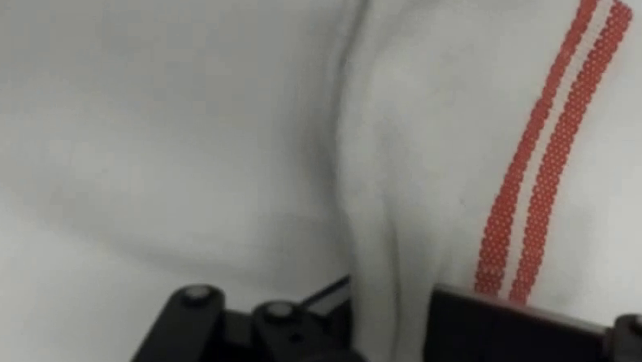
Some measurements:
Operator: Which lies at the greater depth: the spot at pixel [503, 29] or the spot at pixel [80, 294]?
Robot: the spot at pixel [80, 294]
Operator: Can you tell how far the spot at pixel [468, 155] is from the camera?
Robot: ~18.7 cm
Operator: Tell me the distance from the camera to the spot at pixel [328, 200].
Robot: ~22.0 cm
